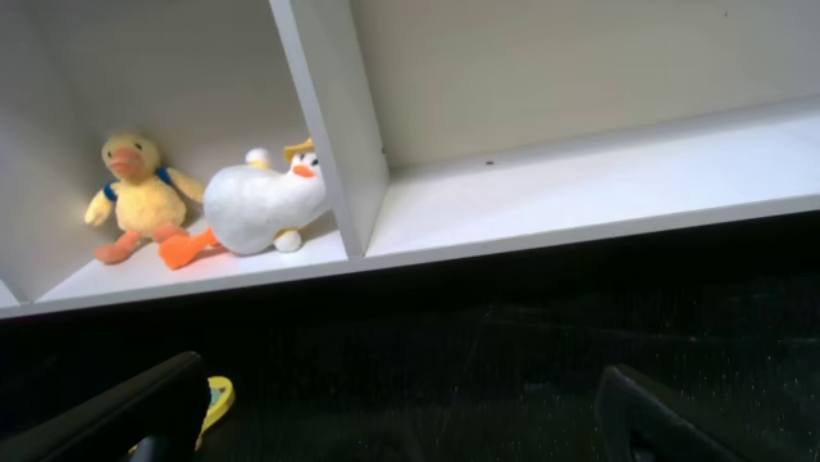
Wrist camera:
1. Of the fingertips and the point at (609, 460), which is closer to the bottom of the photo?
The point at (609, 460).
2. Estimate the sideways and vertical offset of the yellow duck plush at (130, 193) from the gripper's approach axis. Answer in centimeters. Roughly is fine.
Left 29 cm; down 9 cm.
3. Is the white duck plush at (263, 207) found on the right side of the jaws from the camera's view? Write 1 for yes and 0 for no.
0
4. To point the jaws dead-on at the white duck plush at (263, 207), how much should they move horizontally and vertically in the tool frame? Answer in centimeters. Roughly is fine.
Left 12 cm; down 7 cm.
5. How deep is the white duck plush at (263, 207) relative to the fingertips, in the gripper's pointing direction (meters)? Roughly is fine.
0.23 m.
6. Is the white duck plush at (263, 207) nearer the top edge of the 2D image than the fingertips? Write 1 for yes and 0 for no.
1.
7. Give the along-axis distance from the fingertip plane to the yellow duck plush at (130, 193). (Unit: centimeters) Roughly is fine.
31 cm.
